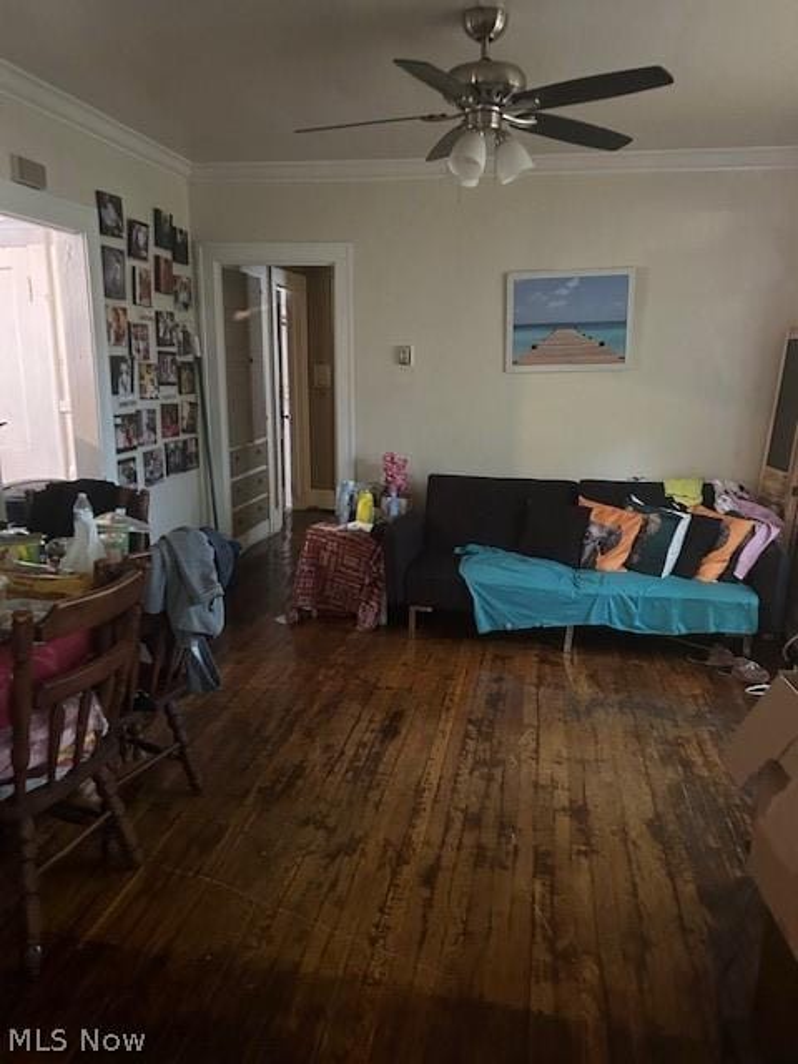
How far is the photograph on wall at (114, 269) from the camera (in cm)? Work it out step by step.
Endpoints: (113, 247), (115, 300)
Real span ≈ 28.2 cm
Apparent span = √((115 - 113)² + (300 - 247)²) = 53 px
Focal length ≈ 750 px
Distance = focal length · real span / apparent span = 750 · 28.2 / 53 = 399.1 cm
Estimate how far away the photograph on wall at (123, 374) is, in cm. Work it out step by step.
Endpoints: (121, 354), (121, 398)
Real span ≈ 23.5 cm
Apparent span = 398 - 354 = 44 px
Distance = focal length · real span / apparent span = 750 · 23.5 / 44 = 400.6 cm
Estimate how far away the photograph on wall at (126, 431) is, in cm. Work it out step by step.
Endpoints: (128, 412), (128, 451)
Real span ≈ 21.5 cm
Apparent span = 451 - 412 = 39 px
Distance = focal length · real span / apparent span = 750 · 21.5 / 39 = 413.5 cm
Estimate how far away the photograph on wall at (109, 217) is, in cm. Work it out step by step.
Endpoints: (107, 192), (113, 238)
Real span ≈ 23.8 cm
Apparent span = √((113 - 107)² + (238 - 192)²) = 46 px
Distance = focal length · real span / apparent span = 750 · 23.8 / 46 = 388.0 cm
